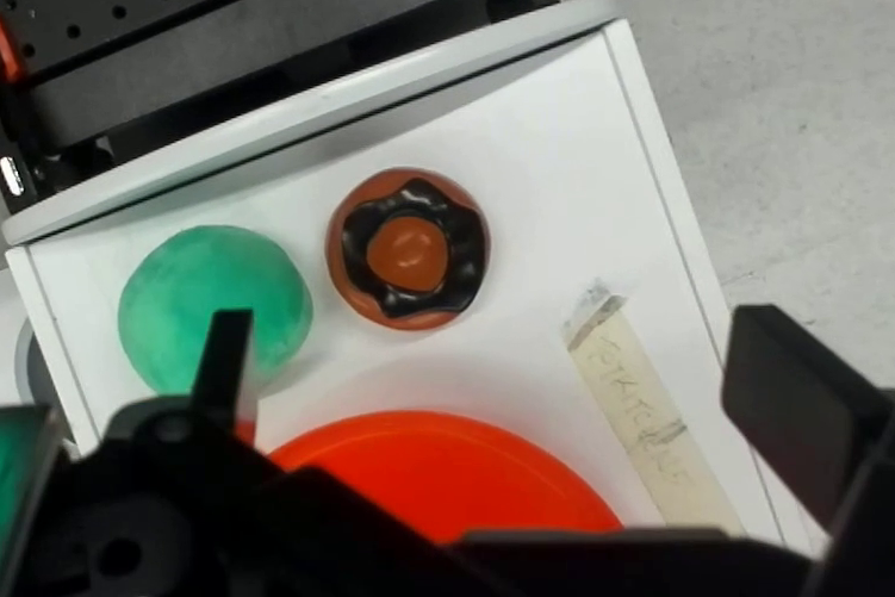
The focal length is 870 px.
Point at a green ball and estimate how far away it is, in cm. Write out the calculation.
Position in the image: (194, 283)
Opposite edges: (117, 323), (307, 287)
Size in pixels = √((307 - 117)² + (323 - 287)²) = 193 px
Real size ≈ 6.6 cm
Depth = focal length × real size / size in pixels = 870 × 6.6 / 193 = 29.8 cm
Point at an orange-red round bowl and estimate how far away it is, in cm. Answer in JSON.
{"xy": [433, 473], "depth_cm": 32.9}
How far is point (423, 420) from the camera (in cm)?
32.7
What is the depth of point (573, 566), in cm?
9.4
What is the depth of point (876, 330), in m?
1.136
